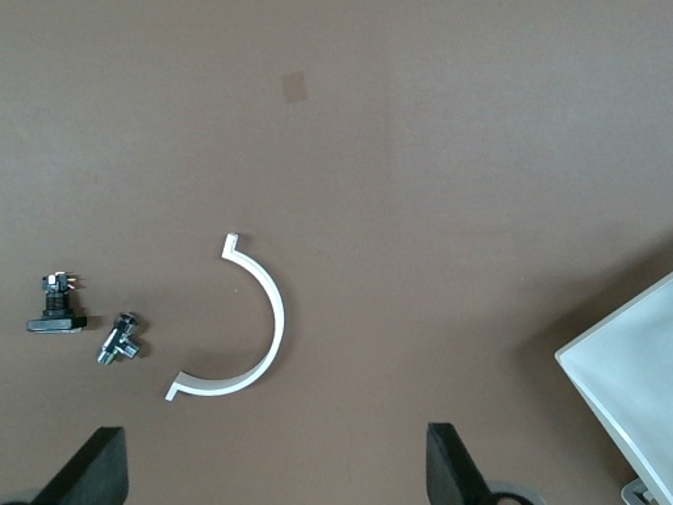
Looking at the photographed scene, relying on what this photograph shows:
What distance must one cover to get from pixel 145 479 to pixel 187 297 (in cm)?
22.0

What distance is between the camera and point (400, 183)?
538 millimetres

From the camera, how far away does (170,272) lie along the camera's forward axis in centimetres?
54.6

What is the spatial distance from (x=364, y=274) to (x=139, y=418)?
30.1cm

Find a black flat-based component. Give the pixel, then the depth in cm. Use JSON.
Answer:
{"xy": [55, 312], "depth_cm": 53.3}

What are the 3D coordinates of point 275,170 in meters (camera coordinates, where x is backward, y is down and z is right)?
(-0.535, -0.087, -0.065)

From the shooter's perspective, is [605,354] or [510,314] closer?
[605,354]

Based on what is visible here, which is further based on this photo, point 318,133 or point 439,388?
point 439,388

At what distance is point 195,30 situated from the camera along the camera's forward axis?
516mm

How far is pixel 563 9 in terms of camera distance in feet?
1.703

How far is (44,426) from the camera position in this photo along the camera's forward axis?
56.6 cm

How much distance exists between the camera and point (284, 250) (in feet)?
1.787

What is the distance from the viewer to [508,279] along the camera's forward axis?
21.74 inches

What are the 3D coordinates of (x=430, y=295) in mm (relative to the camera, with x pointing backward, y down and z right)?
(-553, 46, 100)

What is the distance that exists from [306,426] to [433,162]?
0.319 m

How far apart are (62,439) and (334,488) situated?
0.316m

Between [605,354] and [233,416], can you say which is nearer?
[605,354]

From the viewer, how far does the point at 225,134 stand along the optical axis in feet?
1.736
